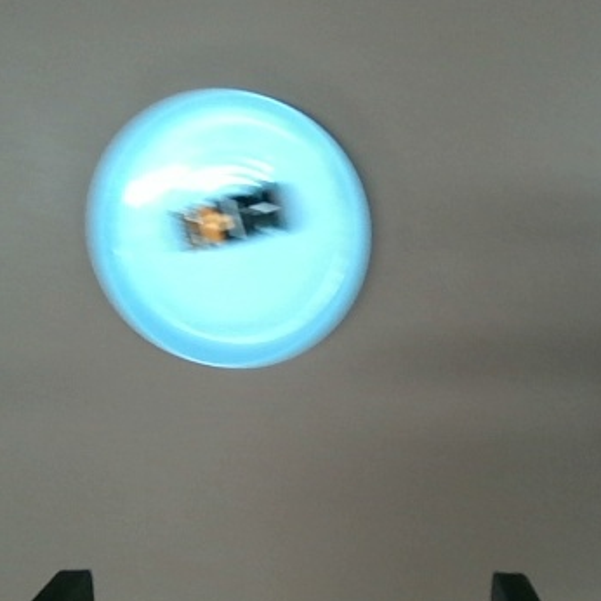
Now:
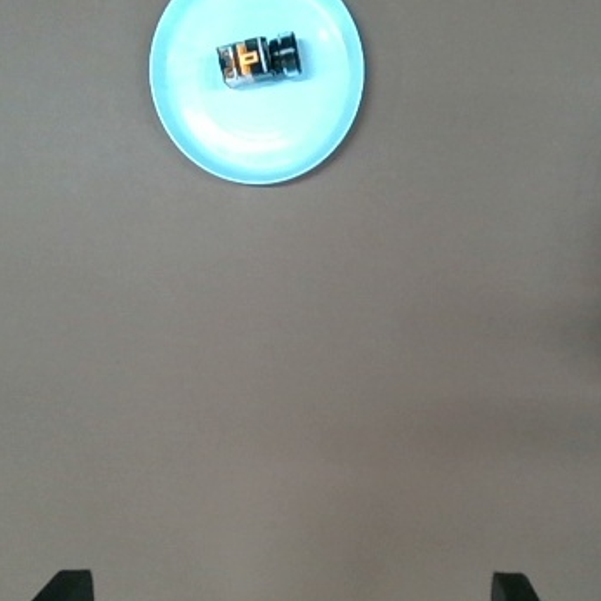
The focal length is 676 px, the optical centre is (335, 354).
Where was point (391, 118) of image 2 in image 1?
[405, 271]
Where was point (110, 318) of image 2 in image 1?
[79, 527]
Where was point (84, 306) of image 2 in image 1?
[46, 515]
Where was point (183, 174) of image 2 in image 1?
[150, 355]
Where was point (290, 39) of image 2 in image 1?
[270, 191]
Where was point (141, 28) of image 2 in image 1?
[79, 184]
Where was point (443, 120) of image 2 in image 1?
[470, 268]
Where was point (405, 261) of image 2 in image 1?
[434, 438]
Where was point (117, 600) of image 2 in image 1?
out of view
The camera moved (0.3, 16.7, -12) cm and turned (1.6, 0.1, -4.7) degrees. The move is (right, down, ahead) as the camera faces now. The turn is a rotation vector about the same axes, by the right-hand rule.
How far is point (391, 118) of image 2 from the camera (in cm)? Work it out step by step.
Same point in image 1: (405, 271)
Lens distortion: small
With the camera's turn undone = (405, 271) rotated by (-1.6, -0.1, 4.7) degrees = (409, 296)
Shift in y = 296 - 118 = 178 px
Pixels from centre = 296 - 354 = -58 px
Depth = (focal length * move down - pixels from centre * move ahead) / shift = (676 * 16.7 - (-58) * (-12)) / 178 = (11289.2 - 696) / 178 = 10593.2 / 178 = 59.5 cm
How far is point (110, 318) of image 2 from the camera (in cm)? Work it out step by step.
Same point in image 1: (79, 527)
Lens distortion: small
With the camera's turn undone = (79, 527) rotated by (-1.6, -0.1, 4.7) degrees = (62, 526)
Shift in y = 526 - 318 = 208 px
Pixels from centre = 526 - 354 = 172 px
Depth = (focal length * move down - pixels from centre * move ahead) / shift = (676 * 16.7 - 172 * (-12)) / 208 = (11289.2 - (-2064)) / 208 = 13353.2 / 208 = 64.2 cm
